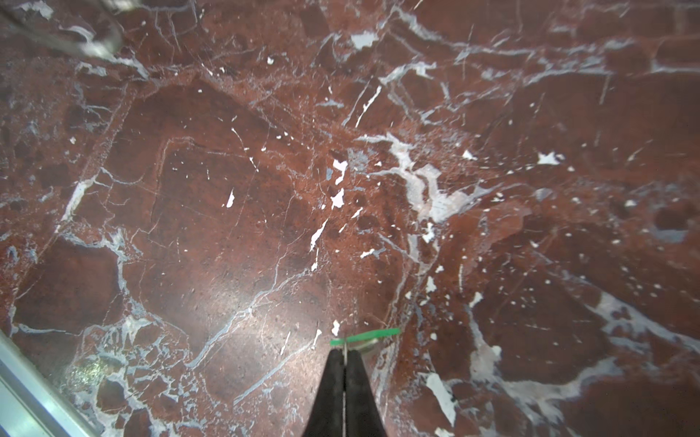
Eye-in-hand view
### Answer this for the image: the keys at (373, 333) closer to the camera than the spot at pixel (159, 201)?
Yep

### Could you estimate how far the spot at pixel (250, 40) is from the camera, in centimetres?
About 21.1 centimetres

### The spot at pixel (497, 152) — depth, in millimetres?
About 168 millimetres

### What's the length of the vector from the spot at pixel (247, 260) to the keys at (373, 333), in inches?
About 4.0 inches

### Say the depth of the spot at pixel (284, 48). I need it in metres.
About 0.205 metres

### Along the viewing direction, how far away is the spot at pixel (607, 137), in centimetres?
About 16.0 centimetres

